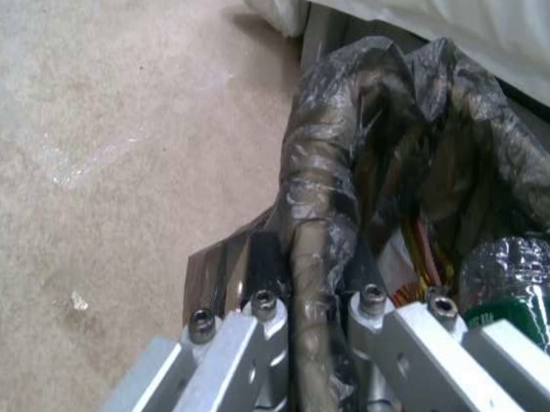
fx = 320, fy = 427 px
Operator: Which of these is closer to the viewer: point x=396, y=82 or point x=101, y=90?
Robot: point x=396, y=82
Operator: From the camera's viewpoint, is point x=273, y=102 closer in than point x=62, y=338? Yes or no?
Robot: no
Operator: Looking at this photo, what's the depth of point x=191, y=33? In inches, please.
Robot: 32.9 inches
Operator: Out of point x=136, y=58 and point x=110, y=162, which one is the farther away?
Robot: point x=136, y=58
Operator: Measure how far point x=110, y=162 and point x=62, y=338 are from each other. In inches, please.
Robot: 9.9 inches
